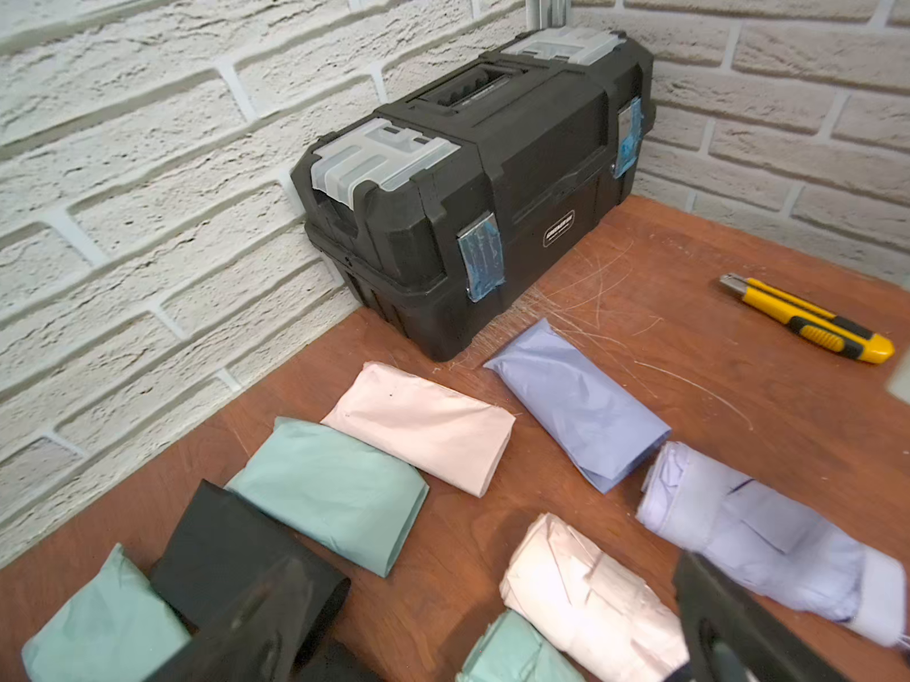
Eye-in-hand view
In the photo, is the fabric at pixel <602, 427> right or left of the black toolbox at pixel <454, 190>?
right
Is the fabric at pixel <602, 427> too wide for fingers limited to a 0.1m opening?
no
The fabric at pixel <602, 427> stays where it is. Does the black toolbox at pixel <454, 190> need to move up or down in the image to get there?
down
